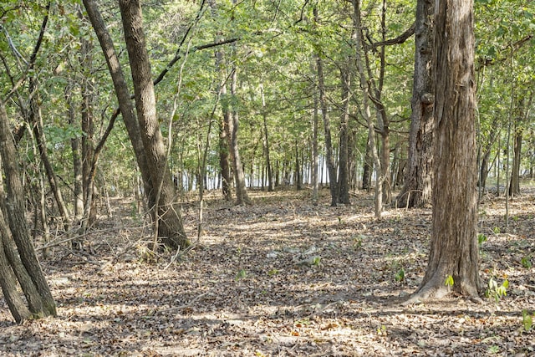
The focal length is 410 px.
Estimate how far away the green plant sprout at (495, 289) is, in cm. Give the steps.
Edge pixels: (485, 290), (507, 290)
Physical size ~ 25.8 cm
Size in pixels = 507 - 485 = 22 px
Distance from the camera = focal length * physical size / size in pixels = 410 * 25.8 / 22 = 480.8 cm
